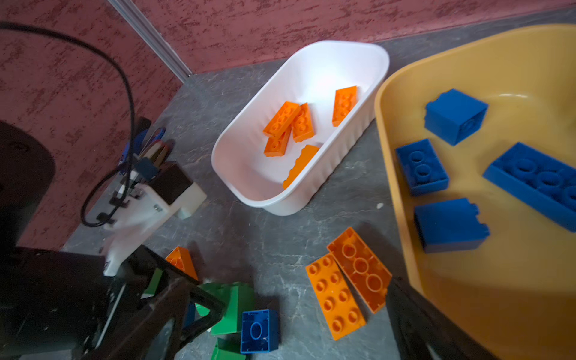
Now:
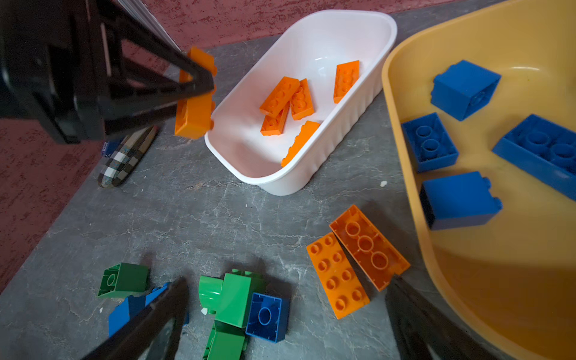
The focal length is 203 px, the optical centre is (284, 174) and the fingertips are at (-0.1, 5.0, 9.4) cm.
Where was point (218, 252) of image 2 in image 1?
[223, 269]
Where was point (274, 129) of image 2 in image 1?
[277, 150]
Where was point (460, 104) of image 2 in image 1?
[450, 130]
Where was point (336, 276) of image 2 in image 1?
[333, 297]
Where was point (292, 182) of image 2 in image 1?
[293, 203]
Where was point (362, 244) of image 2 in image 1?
[358, 266]
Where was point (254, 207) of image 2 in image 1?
[257, 226]
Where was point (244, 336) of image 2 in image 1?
[244, 355]
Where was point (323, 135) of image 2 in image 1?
[322, 159]
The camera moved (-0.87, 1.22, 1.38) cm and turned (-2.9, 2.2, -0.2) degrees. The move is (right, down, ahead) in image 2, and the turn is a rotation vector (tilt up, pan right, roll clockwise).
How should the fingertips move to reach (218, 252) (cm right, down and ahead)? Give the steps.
In image 1: (223, 269)
Lens distortion: small
Without the rotation = (223, 269) rotated by (2.9, -2.2, 0.2) degrees = (216, 258)
Shift in y = 258 - 252 = 6 px, too small to triangulate
Depth by eye ≈ 26.0 cm
Right of the camera ≈ -8.4 cm
Down from the camera ≈ 9.3 cm
From the fingertips = (right, down, depth) - fingertips = (-8.4, 9.3, 26.0) - (-0.1, 5.0, 9.4) = (-8.3, 4.3, 16.6) cm
Between the fingers? no
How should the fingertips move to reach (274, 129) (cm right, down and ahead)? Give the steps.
In image 1: (277, 150)
Lens distortion: small, but non-square pixels can throw off triangulation
Depth by eye ≈ 29.4 cm
Right of the camera ≈ -1.4 cm
Down from the camera ≈ -6.2 cm
From the fingertips = (right, down, depth) - fingertips = (-1.4, -6.2, 29.4) - (-0.1, 5.0, 9.4) = (-1.3, -11.2, 20.0) cm
Between the fingers? no
